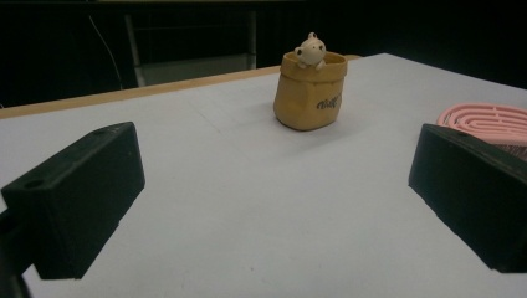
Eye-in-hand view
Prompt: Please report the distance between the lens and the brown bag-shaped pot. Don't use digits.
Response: Thirty centimetres.

